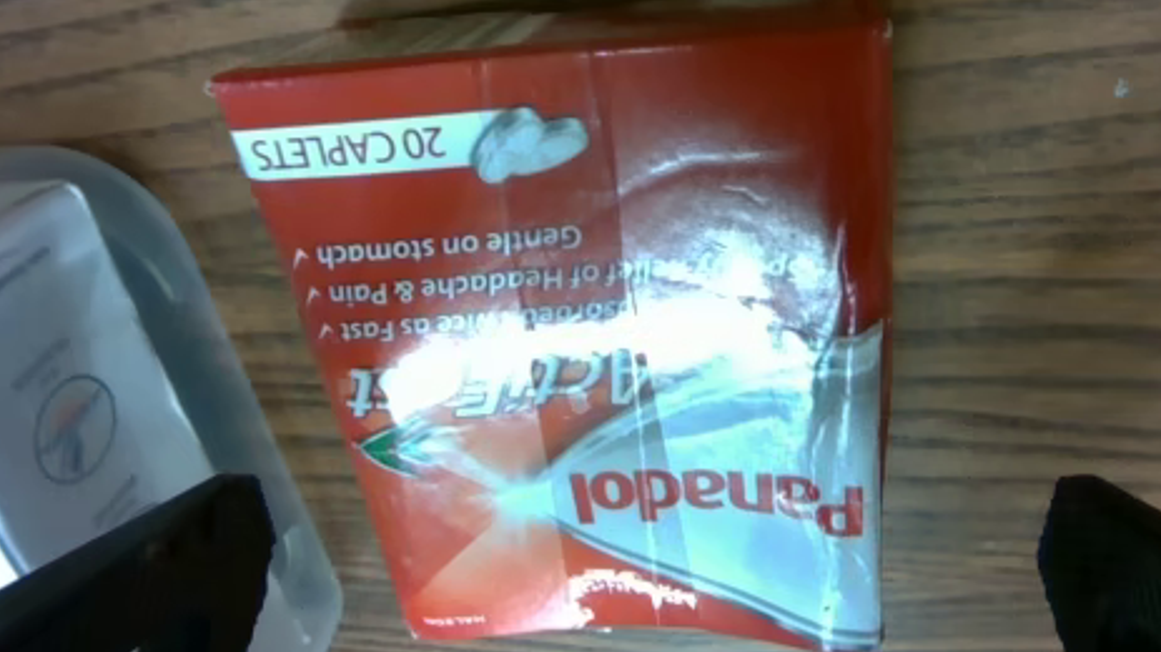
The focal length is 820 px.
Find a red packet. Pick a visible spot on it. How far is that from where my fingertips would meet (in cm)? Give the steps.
Where the fingertips would meet: at (643, 523), depth: about 9.5 cm
Red packet: at (577, 191), depth: about 8.5 cm
Forward = object depth - fingertip depth = 8.5 - 9.5 = -1.0 cm
Right of the fingertips: about -0.7 cm
Down from the fingertips: about -3.8 cm
Distance = sqrt(forward^2 + right^2 + down^2) = sqrt((-1.0)^2 + (-0.7)^2 + (-3.8)^2) = 4.0 cm
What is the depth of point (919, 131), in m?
0.108
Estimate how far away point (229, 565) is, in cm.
8.8
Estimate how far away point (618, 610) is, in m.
0.115
